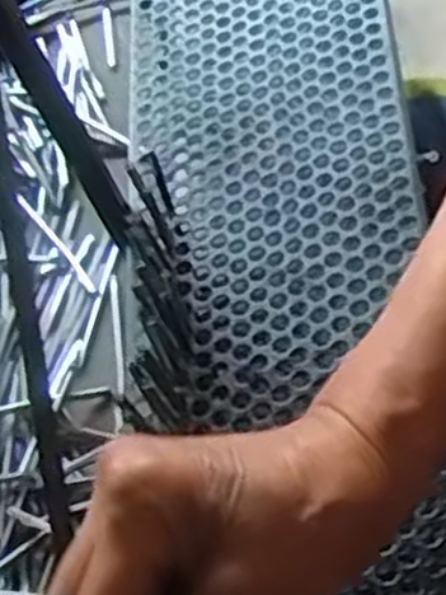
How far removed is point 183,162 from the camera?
50.1 centimetres

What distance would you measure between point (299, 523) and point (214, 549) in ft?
0.084

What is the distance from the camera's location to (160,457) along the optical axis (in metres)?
0.287

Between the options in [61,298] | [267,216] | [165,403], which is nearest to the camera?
[165,403]

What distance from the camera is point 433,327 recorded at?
1.005 ft

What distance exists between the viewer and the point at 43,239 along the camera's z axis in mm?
611

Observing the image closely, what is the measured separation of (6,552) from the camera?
49.2 cm

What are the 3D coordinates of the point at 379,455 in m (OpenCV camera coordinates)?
(0.047, 0.048, 0.294)

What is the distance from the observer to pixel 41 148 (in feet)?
2.089

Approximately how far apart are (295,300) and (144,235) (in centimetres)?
7.2

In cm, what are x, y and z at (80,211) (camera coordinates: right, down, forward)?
(-8.5, -5.1, 61.2)

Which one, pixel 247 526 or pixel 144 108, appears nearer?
pixel 247 526

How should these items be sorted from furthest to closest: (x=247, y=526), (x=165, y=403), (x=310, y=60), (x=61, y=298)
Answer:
1. (x=61, y=298)
2. (x=310, y=60)
3. (x=165, y=403)
4. (x=247, y=526)

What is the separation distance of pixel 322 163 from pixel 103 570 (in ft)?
0.855

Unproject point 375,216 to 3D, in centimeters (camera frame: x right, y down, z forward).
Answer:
(7.0, -3.7, 45.6)

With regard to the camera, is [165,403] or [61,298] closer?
[165,403]

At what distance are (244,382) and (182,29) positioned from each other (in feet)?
0.756

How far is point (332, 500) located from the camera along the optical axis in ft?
0.937

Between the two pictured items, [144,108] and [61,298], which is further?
[61,298]

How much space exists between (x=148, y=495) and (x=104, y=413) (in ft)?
0.865

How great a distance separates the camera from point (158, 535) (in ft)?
0.906

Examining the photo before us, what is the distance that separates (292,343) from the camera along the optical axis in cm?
42.7

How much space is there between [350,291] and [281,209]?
6.2 cm
